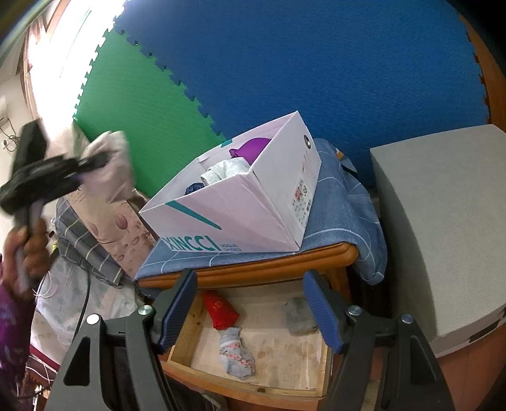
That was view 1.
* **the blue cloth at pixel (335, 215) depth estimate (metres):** 0.232
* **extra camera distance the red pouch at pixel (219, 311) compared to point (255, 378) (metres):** 0.139
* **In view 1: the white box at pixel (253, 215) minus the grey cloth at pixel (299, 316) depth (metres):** -0.129
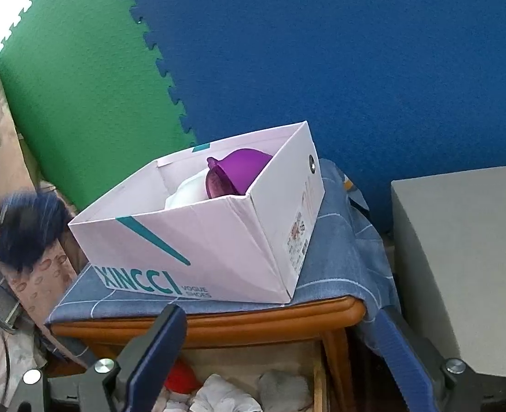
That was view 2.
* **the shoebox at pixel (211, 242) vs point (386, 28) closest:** shoebox at pixel (211, 242)
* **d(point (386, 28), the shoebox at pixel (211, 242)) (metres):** 0.500
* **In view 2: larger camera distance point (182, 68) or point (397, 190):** point (182, 68)
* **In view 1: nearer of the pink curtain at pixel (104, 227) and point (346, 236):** point (346, 236)
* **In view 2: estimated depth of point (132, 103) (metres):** 0.623
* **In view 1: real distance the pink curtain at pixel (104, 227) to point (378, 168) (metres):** 1.031
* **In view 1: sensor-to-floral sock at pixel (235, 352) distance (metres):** 0.352
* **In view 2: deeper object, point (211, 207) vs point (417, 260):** point (417, 260)
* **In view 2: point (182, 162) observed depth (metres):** 0.483
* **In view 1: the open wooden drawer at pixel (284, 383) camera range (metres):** 0.267
